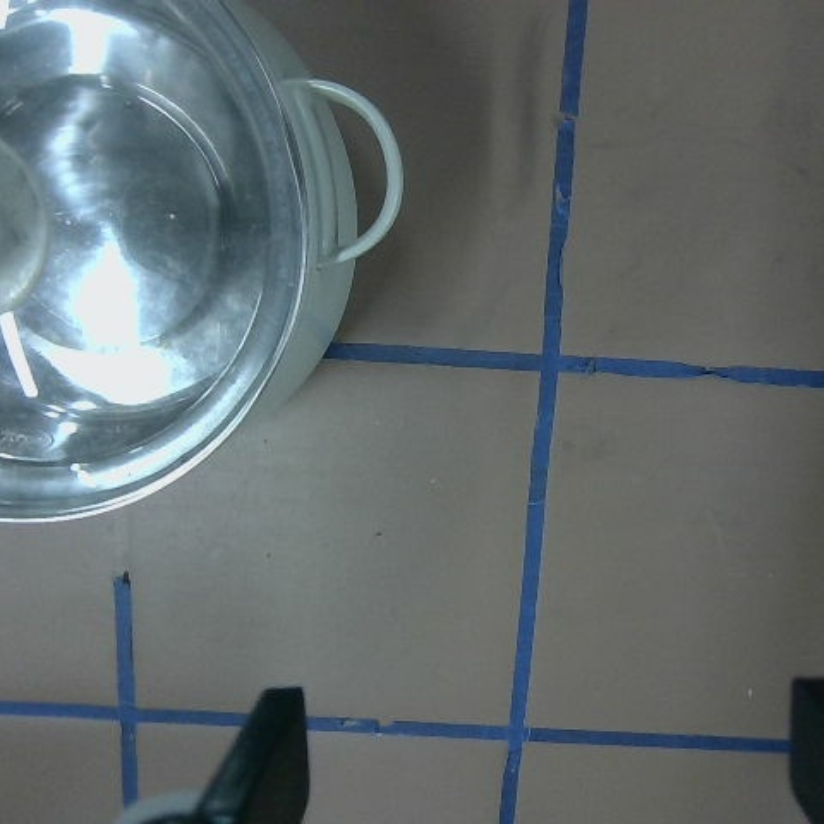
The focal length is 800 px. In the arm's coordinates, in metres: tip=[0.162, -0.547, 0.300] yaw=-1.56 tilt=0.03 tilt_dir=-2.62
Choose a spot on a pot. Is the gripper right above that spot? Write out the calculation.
Pot: pixel (146, 244)
Going straight down, the gripper lands at: (497, 437)
Error right in the image ≈ -0.170 m
Error up in the image ≈ 0.110 m
Image right, in the arm's axes = (cos(yaw), sin(yaw)) = (cos(-1.56), sin(-1.56)) = (0.011, -1.000)
Image up, in the arm's axes = (-sin(yaw), cos(yaw)) = (1.000, 0.011)
Move = error right * image right + error up * image up = -0.170 * (0.011, -1.000) + 0.110 * (1.000, 0.011) = (0.108, 0.171) m
Target = tip + move = (0.162, -0.547) + (0.108, 0.171) = (0.270, -0.376) m
Distance to move = sqrt(0.108^2 + 0.171^2) = 0.202 m
Lined up (within 0.02 m)? 0.202 >= 0.02, so no
